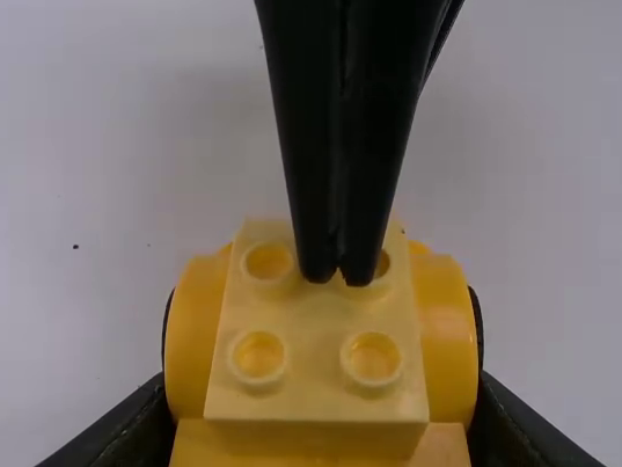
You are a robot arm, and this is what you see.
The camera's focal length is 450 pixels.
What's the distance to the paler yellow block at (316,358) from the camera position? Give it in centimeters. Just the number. 6.3
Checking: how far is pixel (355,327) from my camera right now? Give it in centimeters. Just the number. 6.6
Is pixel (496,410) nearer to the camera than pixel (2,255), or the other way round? pixel (496,410)
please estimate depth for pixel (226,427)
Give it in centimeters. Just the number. 6.1
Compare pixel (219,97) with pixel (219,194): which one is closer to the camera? pixel (219,194)
